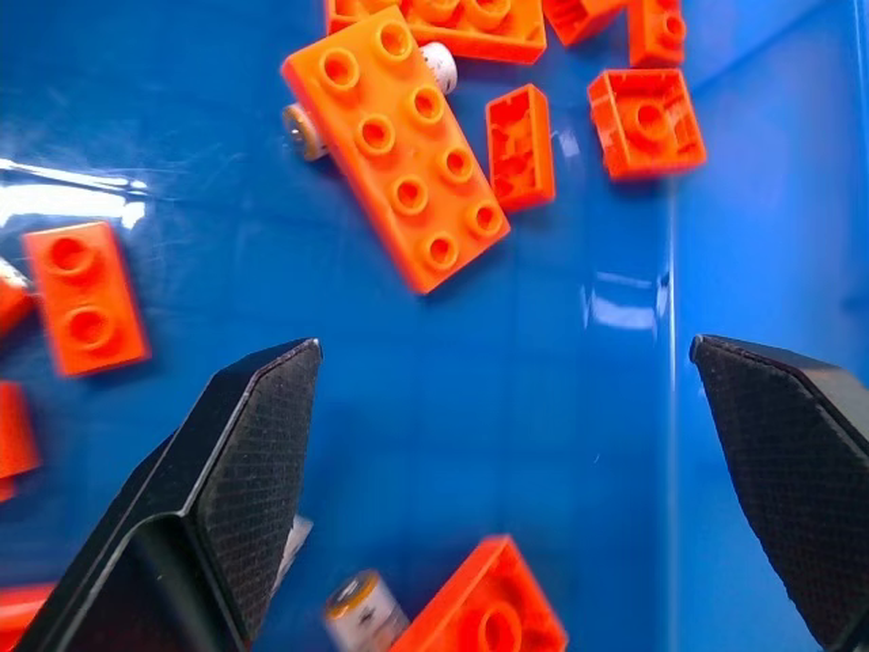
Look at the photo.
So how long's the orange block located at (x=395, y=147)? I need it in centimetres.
6.3 cm.

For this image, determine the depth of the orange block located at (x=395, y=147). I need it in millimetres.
About 133 mm from the camera.

